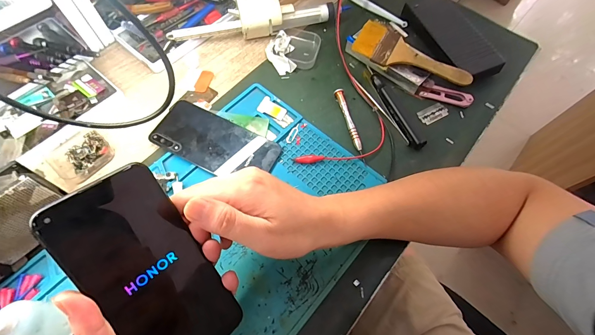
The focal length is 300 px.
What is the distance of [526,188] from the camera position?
298mm

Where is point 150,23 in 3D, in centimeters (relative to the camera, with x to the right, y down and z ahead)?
(-23.1, -22.5, 46.8)

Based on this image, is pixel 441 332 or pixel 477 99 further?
pixel 441 332

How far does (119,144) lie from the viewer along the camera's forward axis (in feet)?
1.246

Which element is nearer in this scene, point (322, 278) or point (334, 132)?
point (322, 278)

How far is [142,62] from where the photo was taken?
435 millimetres

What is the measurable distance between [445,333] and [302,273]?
340 millimetres

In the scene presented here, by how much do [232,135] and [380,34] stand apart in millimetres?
257

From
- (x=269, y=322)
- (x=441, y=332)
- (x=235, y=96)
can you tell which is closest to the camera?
(x=269, y=322)

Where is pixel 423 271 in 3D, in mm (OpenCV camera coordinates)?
(239, 197, 565)

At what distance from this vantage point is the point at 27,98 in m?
0.401

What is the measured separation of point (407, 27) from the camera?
486 mm

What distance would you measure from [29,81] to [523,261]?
62.7cm

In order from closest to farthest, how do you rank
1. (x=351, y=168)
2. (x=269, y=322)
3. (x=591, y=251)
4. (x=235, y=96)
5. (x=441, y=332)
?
(x=591, y=251), (x=269, y=322), (x=351, y=168), (x=235, y=96), (x=441, y=332)

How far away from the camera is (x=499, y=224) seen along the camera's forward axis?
0.291 meters

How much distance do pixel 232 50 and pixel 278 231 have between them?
0.340 m

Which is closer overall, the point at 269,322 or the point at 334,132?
the point at 269,322

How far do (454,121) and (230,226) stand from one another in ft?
1.125

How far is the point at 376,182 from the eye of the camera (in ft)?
1.178

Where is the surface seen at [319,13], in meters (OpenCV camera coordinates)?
(0.033, -0.234, 0.452)

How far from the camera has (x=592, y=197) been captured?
923 mm

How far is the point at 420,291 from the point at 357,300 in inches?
11.44

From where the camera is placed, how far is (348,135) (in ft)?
1.272
